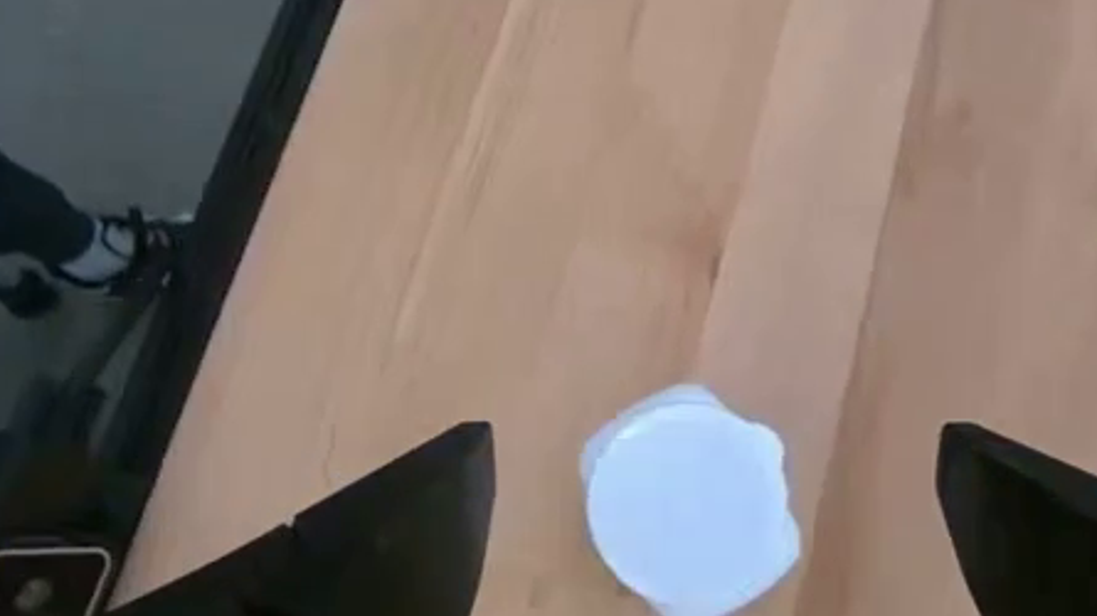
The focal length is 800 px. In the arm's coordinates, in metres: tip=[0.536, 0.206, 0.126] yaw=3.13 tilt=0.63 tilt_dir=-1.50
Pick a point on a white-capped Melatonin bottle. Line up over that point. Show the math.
White-capped Melatonin bottle: pixel (693, 513)
Spot straight below the gripper: (719, 476)
Offset right in the picture: about -0.006 m
Offset up in the picture: about -0.007 m
Picture right, in the arm's axes = (cos(yaw), sin(yaw)) = (cos(3.13), sin(3.13)) = (-1.000, 0.012)
Picture up, in the arm's axes = (-sin(yaw), cos(yaw)) = (-0.012, -1.000)
Move = offset right * picture right + offset up * picture up = -0.006 * (-1.000, 0.012) + (-0.007) * (-0.012, -1.000) = (0.006, 0.007) m
Goal = tip + move = (0.536, 0.206) + (0.006, 0.007) = (0.542, 0.213) m
Distance to move = sqrt(0.006^2 + 0.007^2) = 0.009 m
Already lined up (within 0.02 m)? 0.009 < 0.02, so yes
